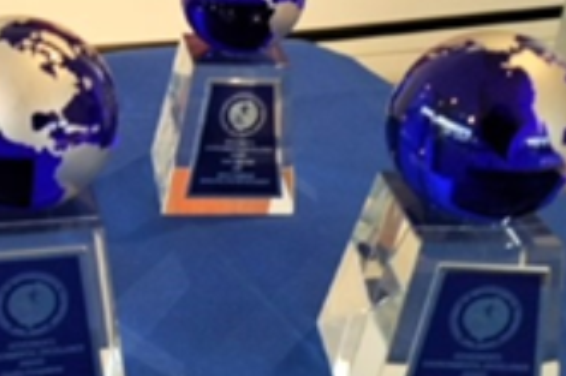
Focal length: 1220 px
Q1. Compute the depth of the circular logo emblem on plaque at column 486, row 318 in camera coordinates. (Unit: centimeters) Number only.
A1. 49.0

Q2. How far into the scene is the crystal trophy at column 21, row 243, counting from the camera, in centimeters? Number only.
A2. 48.0

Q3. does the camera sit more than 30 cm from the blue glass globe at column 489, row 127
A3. yes

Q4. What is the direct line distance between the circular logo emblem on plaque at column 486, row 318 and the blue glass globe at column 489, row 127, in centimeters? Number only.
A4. 8.2

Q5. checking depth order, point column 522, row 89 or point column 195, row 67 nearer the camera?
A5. point column 522, row 89

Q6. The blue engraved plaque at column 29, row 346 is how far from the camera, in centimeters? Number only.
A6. 49.4

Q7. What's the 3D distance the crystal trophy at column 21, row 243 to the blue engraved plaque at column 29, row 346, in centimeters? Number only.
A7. 4.4

